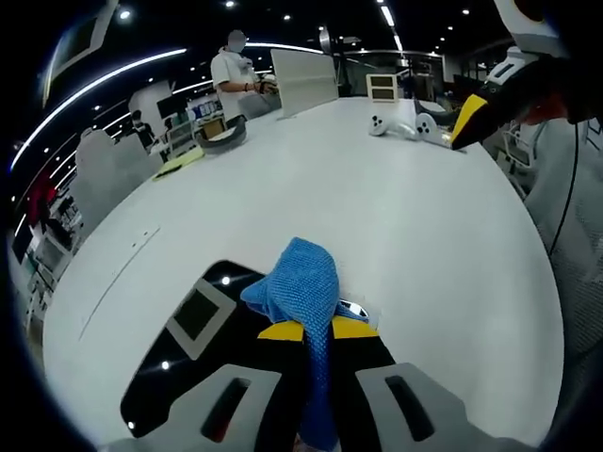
Input: What's the z-distance of the spot at 441,252 from the camera?
[A] 12.5 in [B] 3.0 in [C] 25.6 in [D] 6.2 in
Output: [D] 6.2 in
Input: Determine whether the spot at 428,222 is positioned farther from the camera than the spot at 168,206.
[A] No [B] Yes
Output: [A] No
Input: The spot at 317,139 and the spot at 354,283: which is further from the camera?
[A] the spot at 354,283 [B] the spot at 317,139
Output: [B] the spot at 317,139
